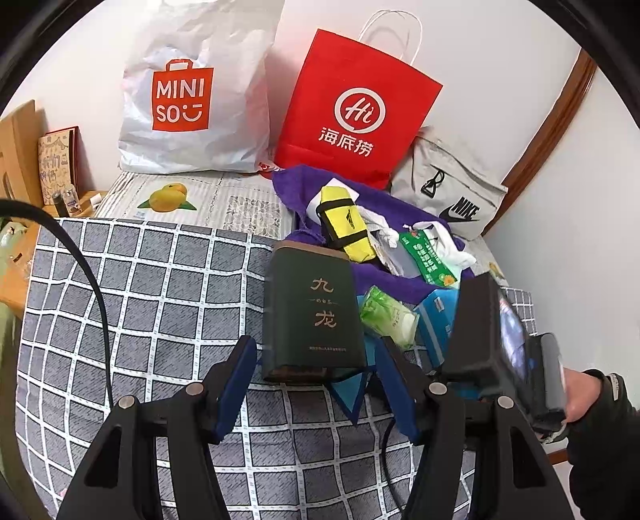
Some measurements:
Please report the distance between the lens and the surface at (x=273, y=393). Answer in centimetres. 19.9 cm.
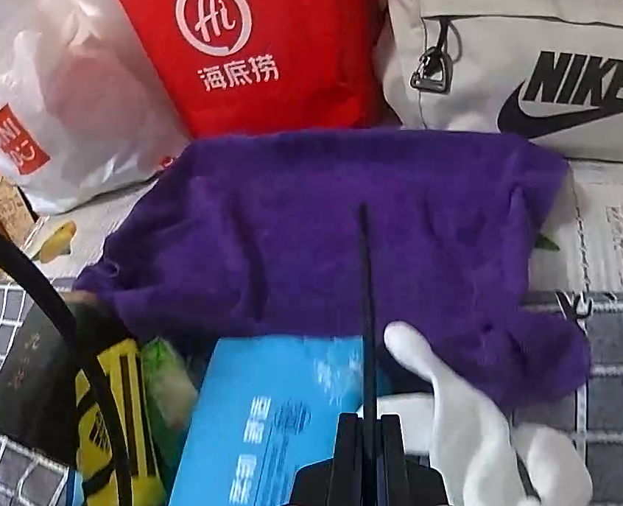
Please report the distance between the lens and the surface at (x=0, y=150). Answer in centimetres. 47.1 cm.
